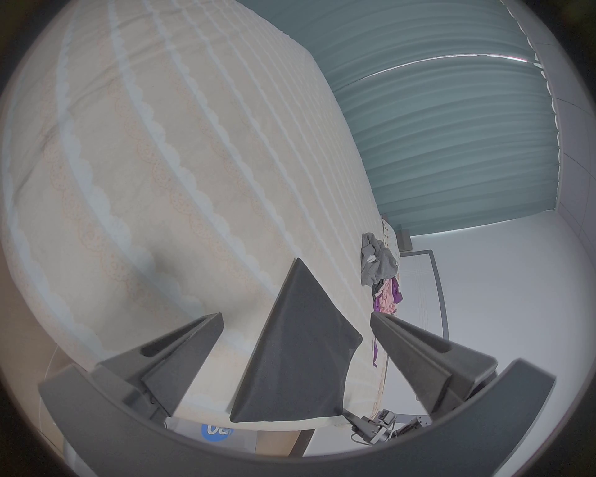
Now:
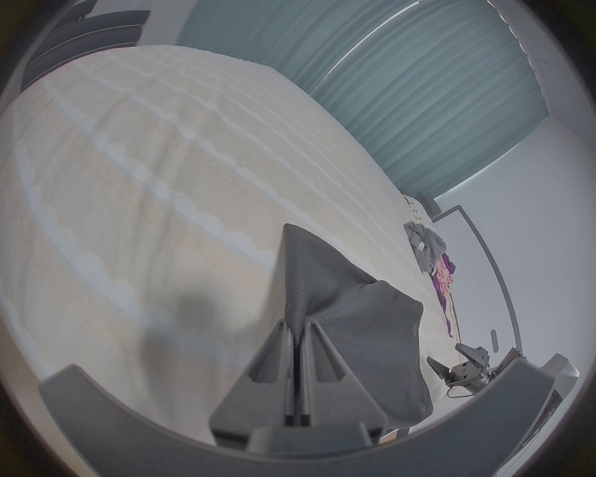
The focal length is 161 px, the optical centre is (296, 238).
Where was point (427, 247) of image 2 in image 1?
[377, 262]
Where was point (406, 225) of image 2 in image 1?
[365, 235]
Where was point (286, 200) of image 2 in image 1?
[211, 111]
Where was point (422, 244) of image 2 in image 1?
[373, 257]
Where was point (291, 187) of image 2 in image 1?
[227, 109]
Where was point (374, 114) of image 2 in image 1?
[385, 134]
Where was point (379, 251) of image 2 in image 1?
[304, 219]
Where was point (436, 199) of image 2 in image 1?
[412, 237]
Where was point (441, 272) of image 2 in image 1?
[386, 297]
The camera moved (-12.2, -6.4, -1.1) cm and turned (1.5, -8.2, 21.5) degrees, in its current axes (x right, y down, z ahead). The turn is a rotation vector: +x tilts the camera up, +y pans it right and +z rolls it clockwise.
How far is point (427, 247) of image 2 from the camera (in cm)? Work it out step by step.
Match in image 1: (377, 262)
Lens distortion: too large to triangulate
Depth by eye ≈ 51.2 cm
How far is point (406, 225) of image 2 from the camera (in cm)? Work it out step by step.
Match in image 1: (365, 235)
Lens distortion: too large to triangulate
Depth by eye ≈ 61.0 cm
